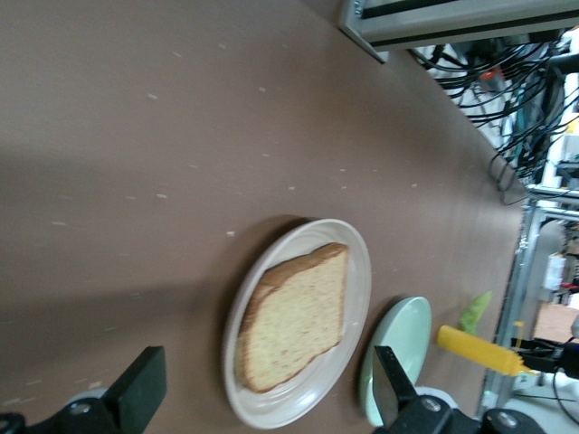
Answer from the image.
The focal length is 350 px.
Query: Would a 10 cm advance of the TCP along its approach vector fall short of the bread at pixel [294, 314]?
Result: Yep.
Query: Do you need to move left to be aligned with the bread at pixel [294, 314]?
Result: Nope.
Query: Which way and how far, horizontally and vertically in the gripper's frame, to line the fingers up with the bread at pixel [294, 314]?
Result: 1.2 cm to the right, 3.7 cm down.
